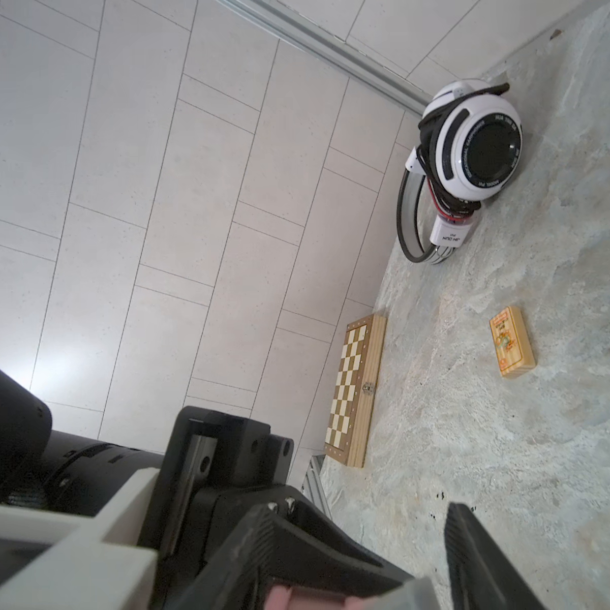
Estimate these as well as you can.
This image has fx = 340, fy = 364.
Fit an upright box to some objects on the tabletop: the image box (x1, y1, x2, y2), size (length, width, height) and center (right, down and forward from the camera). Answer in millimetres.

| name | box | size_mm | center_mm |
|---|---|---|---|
| small wooden box | [490, 306, 536, 378] | [58, 29, 15] | [195, 34, 294] |

